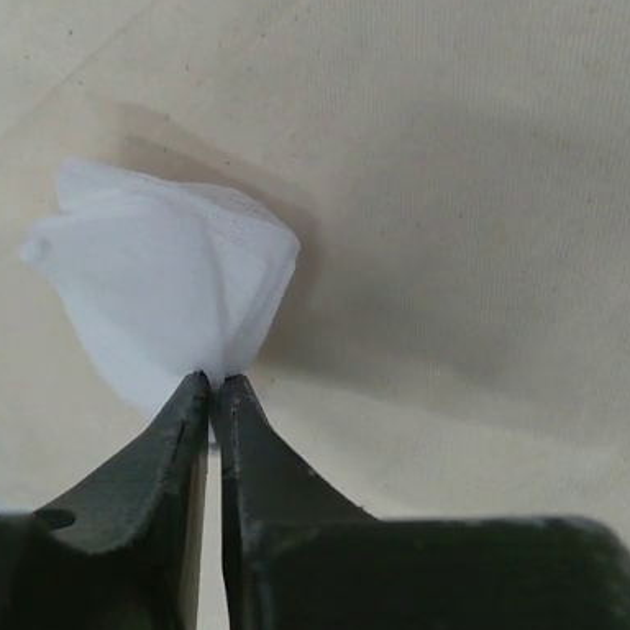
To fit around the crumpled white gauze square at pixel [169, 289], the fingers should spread 6 centimetres.
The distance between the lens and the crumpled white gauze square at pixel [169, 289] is 14 centimetres.
